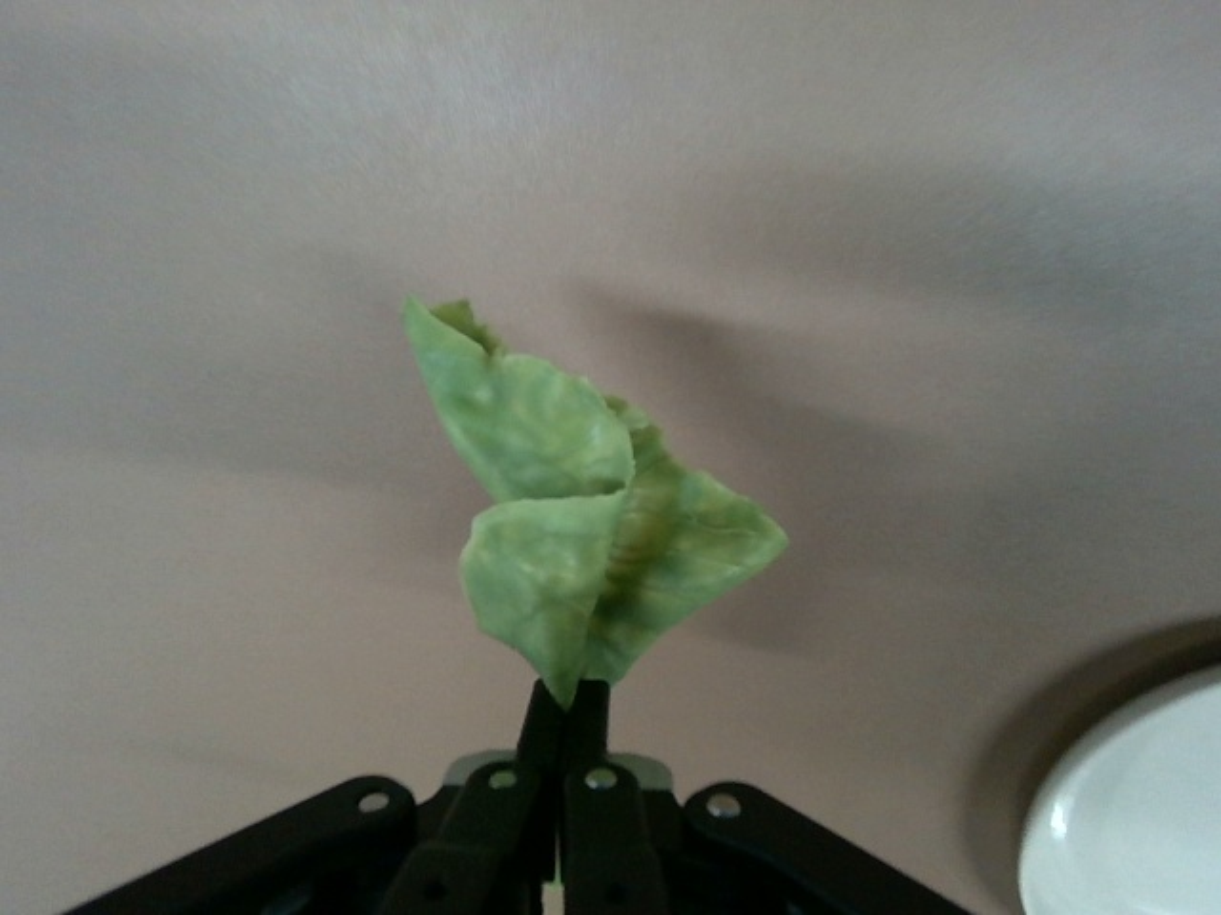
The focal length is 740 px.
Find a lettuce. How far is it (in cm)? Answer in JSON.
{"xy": [582, 525], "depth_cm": 13.9}
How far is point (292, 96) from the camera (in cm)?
23.9
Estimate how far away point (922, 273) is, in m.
0.24
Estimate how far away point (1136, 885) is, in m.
0.32
